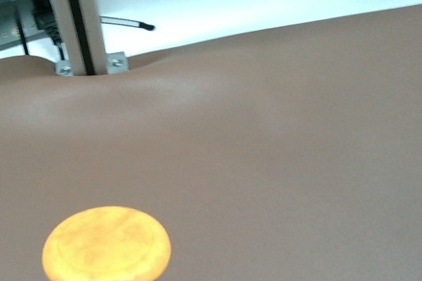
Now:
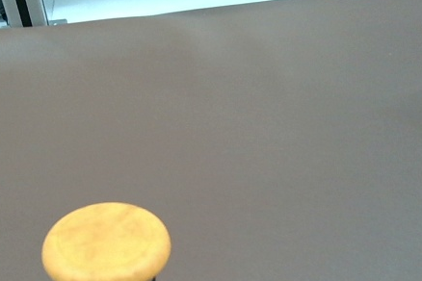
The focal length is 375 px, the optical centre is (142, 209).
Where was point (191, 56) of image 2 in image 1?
[264, 112]
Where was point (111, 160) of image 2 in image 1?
[208, 264]
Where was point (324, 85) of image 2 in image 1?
[401, 161]
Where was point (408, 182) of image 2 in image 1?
out of view
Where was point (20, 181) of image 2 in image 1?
out of view
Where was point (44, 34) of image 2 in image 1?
[104, 71]
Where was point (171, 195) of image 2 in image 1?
out of view
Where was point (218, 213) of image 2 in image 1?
out of view
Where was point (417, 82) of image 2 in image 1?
out of view
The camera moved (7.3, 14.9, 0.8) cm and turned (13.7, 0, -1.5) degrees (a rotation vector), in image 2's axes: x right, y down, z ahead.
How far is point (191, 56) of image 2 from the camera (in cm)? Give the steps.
Match in image 1: (264, 112)
Lens distortion: small
Corrected for the turn = (264, 112) rotated by (-13.7, 0, 1.5) degrees = (262, 207)
Disparity in y = 207 - 56 = 151 px
Pixels from centre = 207 - 209 = -2 px
Depth = (focal length × move down - pixels from centre × move ahead) / disparity = (375 × 14.9 - (-2) × 0.8) / 151 = (5587.5 - (-1.6)) / 151 = 5589.1 / 151 = 37.0 cm
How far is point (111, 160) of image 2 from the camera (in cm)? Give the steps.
Match in image 1: (208, 264)
Lens distortion: small
Corrected for the turn = (208, 264) rotated by (-13.7, 0, 1.5) degrees = (210, 363)
Disparity in y = 363 - 160 = 203 px
Pixels from centre = 363 - 209 = 154 px
Depth = (focal length × move down - pixels from centre × move ahead) / disparity = (375 × 14.9 - 154 × 0.8) / 203 = (5587.5 - 123.2) / 203 = 5464.3 / 203 = 26.9 cm
